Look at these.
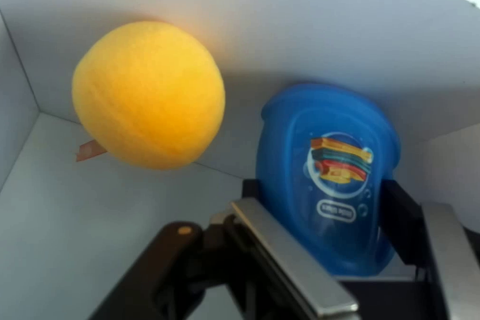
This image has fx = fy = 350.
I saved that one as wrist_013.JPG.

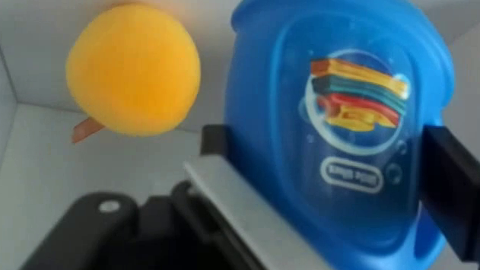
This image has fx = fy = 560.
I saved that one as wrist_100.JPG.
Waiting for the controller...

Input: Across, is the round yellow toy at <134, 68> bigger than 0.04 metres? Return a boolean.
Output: true
